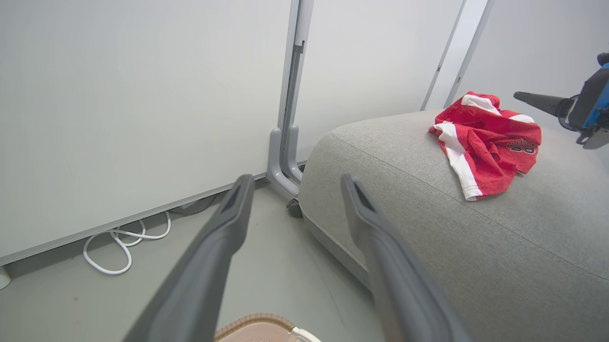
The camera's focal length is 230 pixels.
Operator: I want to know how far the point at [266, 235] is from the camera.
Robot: 67.6 cm
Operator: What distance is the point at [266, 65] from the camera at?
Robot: 63.1 cm
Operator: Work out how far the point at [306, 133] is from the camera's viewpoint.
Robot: 87.8 cm
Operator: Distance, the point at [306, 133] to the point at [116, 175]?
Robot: 58.3 cm
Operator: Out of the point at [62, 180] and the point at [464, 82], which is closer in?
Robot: the point at [62, 180]
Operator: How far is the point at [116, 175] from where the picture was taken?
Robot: 50.0 cm
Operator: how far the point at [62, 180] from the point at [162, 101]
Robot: 24.6 cm
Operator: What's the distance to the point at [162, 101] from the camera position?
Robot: 49.7 cm
